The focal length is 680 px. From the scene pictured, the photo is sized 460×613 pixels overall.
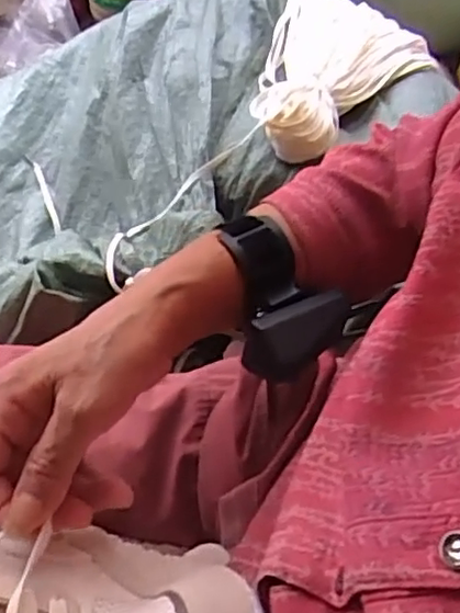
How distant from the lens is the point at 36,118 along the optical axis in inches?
42.76

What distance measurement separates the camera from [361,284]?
41.1 centimetres

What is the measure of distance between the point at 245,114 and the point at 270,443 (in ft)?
1.782

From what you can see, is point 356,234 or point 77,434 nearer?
point 77,434

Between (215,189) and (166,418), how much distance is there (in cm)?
42.7

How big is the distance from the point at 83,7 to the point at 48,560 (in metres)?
1.433

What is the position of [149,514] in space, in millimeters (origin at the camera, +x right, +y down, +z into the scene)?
(-48, 123, 421)

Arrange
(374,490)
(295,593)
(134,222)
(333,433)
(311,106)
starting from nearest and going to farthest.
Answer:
(374,490) < (295,593) < (333,433) < (311,106) < (134,222)

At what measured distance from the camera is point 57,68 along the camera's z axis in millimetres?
1103

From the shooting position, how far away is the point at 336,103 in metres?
0.837

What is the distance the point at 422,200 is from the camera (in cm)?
39.3

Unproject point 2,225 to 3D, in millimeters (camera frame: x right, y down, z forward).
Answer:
(-344, -124, 1030)

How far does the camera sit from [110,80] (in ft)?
3.179

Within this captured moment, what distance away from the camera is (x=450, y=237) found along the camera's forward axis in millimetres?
289

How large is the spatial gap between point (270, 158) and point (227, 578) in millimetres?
565

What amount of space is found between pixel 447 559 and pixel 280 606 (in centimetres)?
9.2

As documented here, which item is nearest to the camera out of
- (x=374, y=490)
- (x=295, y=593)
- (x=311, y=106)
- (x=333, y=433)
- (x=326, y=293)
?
(x=374, y=490)

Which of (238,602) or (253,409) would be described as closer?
(238,602)

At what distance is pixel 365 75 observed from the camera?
849 mm

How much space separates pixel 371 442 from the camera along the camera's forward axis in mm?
274

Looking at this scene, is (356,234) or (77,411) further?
(356,234)

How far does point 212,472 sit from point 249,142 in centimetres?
48.8

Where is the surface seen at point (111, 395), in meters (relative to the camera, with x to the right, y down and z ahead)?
(-0.056, 0.042, 0.329)
